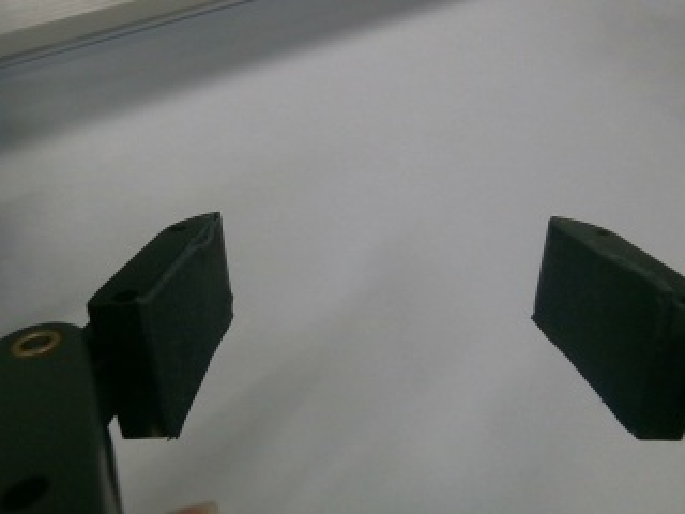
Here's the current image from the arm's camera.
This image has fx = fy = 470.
What's the distance to the point at <626, 58> from the camera position? (Unit: mm)
approximately 273 mm
Which one is more distant from the lens: the point at <619, 427> or the point at <534, 41>?
the point at <534, 41>
Let me know the depth of the point at <604, 93>. (Unit: mm)
approximately 252 mm
How big is the depth gap between the point at <255, 266> and the point at <660, 307>? (Unit: mm)
approximately 91 mm
